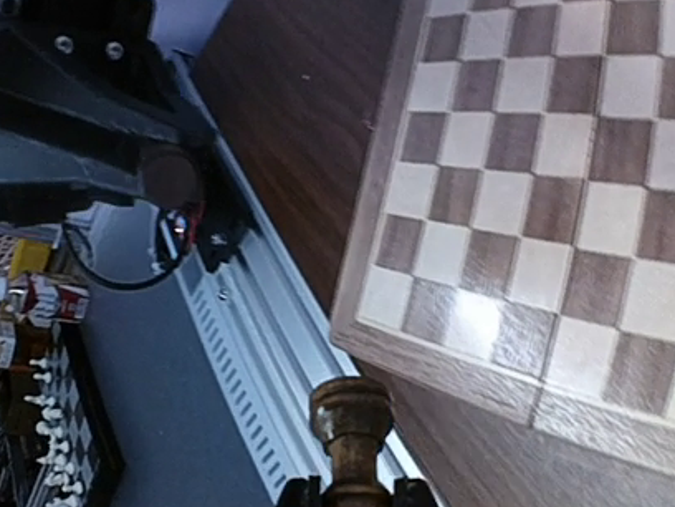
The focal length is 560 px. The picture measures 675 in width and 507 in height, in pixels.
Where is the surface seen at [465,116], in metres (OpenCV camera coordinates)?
(0.068, -0.072, 0.288)

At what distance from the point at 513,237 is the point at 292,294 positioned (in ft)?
0.641

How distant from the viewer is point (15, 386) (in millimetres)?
2575

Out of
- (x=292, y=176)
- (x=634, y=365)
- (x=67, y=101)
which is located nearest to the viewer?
(x=67, y=101)

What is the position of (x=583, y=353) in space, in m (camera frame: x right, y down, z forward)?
(0.106, 0.045, 0.225)

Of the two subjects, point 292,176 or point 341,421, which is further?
point 292,176

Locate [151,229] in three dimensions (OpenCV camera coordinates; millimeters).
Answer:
(-202, -24, 588)

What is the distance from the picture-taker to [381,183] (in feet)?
1.075

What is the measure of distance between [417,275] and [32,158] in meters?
0.202

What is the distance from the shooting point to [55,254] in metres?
0.811

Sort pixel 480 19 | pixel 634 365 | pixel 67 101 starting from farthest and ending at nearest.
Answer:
pixel 480 19 > pixel 634 365 > pixel 67 101

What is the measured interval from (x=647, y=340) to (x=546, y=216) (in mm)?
75

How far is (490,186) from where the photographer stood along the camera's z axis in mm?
272

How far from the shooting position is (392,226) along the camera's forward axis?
0.316 metres

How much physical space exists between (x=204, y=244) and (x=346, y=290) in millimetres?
197

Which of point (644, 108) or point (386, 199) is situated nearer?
point (644, 108)

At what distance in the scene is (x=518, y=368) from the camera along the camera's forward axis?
24.7 cm

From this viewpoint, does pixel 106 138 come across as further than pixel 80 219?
No

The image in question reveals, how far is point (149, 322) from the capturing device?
559 millimetres

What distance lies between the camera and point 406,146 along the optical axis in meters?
0.317

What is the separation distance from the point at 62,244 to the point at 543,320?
2.484 ft

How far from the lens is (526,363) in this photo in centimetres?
24.4

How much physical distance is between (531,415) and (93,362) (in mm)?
585
